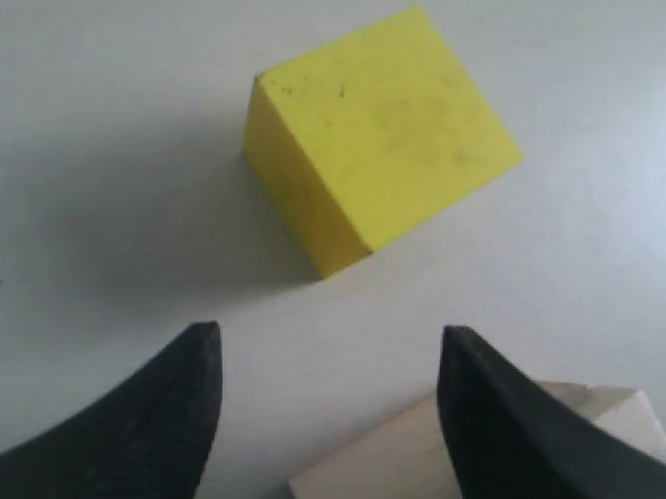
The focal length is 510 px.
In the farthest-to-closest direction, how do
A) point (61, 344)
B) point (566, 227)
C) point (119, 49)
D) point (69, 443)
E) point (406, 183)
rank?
point (566, 227) → point (119, 49) → point (61, 344) → point (406, 183) → point (69, 443)

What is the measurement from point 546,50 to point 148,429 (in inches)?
9.57

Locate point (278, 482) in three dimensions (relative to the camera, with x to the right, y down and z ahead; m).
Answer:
(-0.018, 0.086, 0.172)

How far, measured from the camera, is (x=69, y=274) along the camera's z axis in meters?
0.17

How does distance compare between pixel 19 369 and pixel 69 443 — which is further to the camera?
pixel 19 369

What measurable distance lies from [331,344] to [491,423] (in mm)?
103

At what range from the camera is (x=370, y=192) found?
0.467 ft

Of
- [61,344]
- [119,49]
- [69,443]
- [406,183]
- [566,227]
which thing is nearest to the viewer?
[69,443]

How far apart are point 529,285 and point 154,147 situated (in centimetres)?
15.9

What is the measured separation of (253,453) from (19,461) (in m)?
0.12

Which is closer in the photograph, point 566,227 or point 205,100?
point 205,100

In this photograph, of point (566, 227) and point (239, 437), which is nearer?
point (239, 437)

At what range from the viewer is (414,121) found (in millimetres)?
152

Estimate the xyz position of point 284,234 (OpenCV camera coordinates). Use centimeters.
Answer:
(-1.8, 0.3, 19.3)

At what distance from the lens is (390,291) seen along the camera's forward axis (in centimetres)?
19.8

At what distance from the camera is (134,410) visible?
0.258ft

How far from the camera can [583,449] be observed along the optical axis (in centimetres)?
7.1

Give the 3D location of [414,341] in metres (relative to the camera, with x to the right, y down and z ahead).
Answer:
(0.032, 0.044, 0.196)

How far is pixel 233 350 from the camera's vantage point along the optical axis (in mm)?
179

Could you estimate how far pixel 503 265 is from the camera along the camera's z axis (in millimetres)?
213

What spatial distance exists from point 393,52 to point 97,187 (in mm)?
111

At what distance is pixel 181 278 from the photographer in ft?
0.59

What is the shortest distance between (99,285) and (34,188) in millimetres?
40
